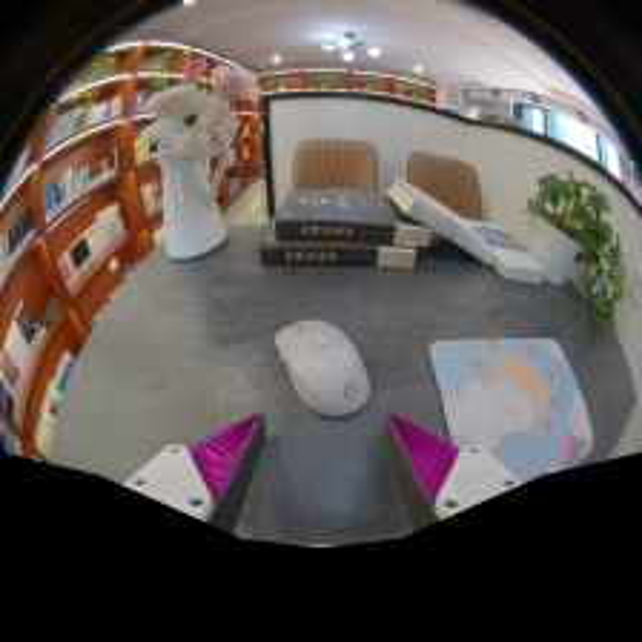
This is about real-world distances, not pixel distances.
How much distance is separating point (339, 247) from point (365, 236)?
43 millimetres

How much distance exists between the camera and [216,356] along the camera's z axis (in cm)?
24.7

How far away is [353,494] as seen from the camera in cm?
15.3

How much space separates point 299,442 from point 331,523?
7.3 centimetres

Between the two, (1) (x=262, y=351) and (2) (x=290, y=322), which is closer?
(1) (x=262, y=351)

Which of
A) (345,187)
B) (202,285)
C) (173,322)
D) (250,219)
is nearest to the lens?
(173,322)

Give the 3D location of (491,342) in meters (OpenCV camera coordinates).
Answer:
(0.211, 0.028, 0.258)

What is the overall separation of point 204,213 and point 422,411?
0.432m

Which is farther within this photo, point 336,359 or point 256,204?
point 256,204

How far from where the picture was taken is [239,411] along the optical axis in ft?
0.667

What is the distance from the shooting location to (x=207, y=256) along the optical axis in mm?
400

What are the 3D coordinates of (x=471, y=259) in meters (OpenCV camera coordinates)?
(0.286, -0.116, 0.408)

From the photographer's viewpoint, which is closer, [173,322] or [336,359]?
[336,359]

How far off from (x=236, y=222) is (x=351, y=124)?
2.081 metres

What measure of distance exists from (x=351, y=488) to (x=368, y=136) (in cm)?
141.3

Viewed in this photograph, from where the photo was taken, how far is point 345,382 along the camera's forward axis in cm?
19.4

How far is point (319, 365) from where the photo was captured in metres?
0.196

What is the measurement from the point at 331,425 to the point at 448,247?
1.330 ft

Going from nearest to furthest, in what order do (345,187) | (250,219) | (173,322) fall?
(173,322) < (345,187) < (250,219)

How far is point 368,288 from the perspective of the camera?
1.085 feet

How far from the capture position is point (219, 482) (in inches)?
3.09

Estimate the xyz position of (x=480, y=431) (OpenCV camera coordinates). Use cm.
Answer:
(14.7, 10.3, 18.0)

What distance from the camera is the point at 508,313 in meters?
0.298
